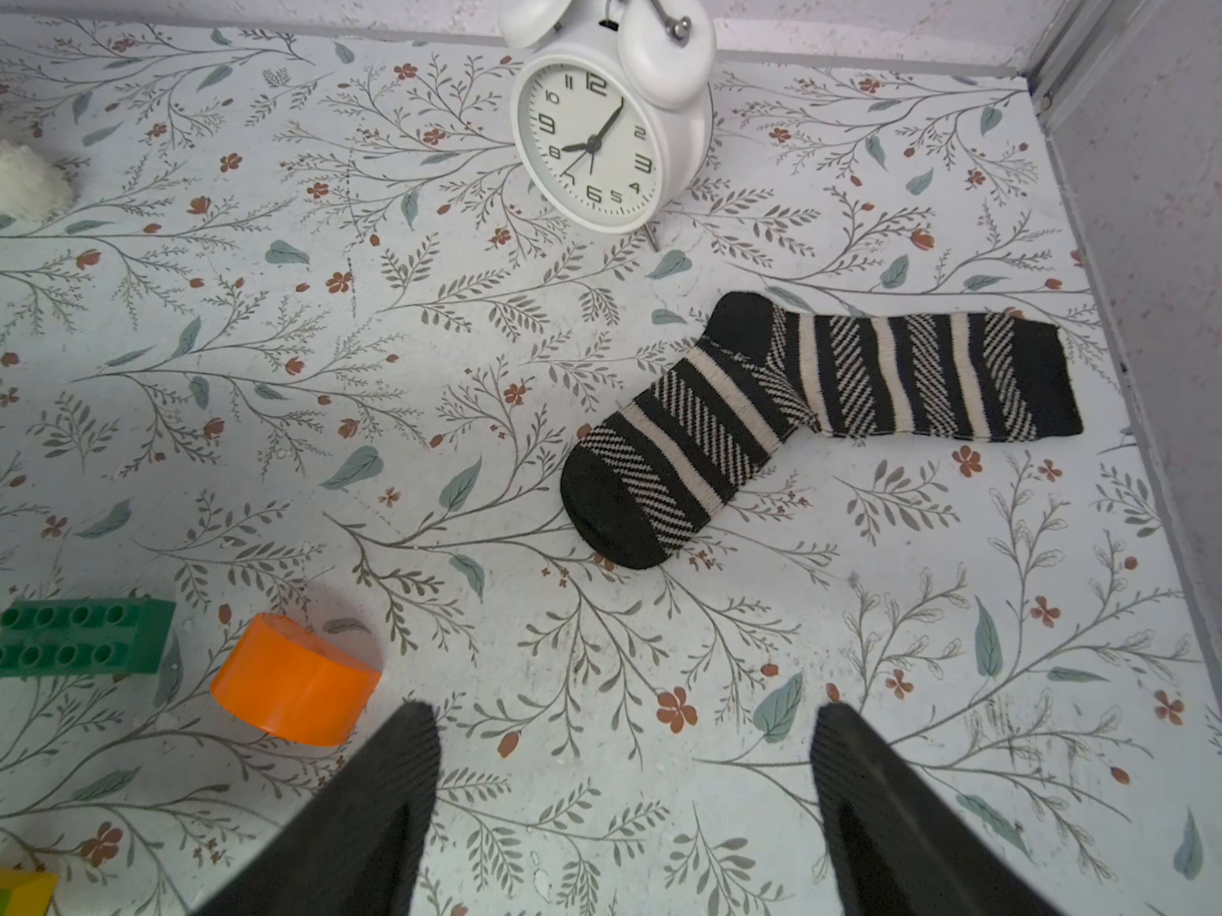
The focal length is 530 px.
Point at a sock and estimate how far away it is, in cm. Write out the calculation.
Pixel: (966, 376)
Endpoints: (563, 470), (1035, 322)
Size in pixels = √((1035 - 563)² + (470 - 322)²) = 495 px
Physical size ≈ 29.9 cm
Depth = focal length · physical size / size in pixels = 530 · 29.9 / 495 = 32.0 cm
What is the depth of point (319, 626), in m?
0.265
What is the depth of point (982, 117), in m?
0.406
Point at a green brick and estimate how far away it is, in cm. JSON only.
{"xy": [59, 637], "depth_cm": 24.6}
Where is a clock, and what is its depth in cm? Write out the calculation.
Pixel: (611, 102)
Endpoints: (510, 105), (711, 105)
Size in pixels = 711 - 510 = 201 px
Physical size ≈ 11.4 cm
Depth = focal length · physical size / size in pixels = 530 · 11.4 / 201 = 30.1 cm
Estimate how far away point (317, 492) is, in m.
0.291
